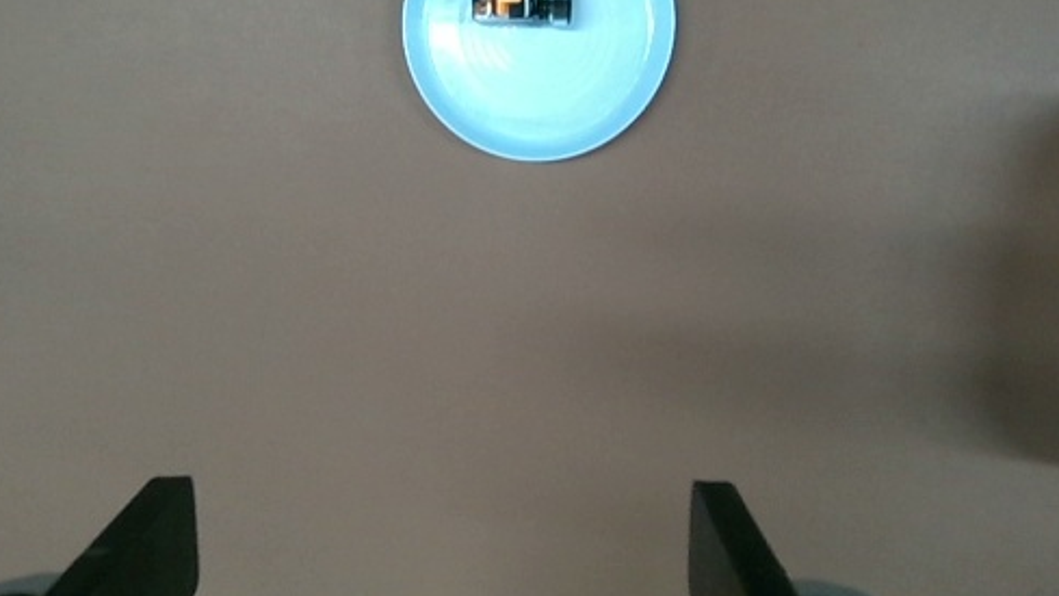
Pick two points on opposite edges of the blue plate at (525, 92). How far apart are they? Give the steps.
Physical span ~ 18.5 cm
Opposite edges: (403, 23), (674, 23)
Span in the image = 674 - 403 = 271 px
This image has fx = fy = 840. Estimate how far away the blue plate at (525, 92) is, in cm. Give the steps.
Depth = focal length * physical span / span in the image = 840 * 18.5 / 271 = 57.3 cm
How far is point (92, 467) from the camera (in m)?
0.659
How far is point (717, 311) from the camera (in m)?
0.602
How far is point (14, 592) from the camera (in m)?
0.110
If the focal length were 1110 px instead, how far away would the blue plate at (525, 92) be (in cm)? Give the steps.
Depth = focal length * physical span / span in the image = 1110 * 18.5 / 271 = 75.8 cm
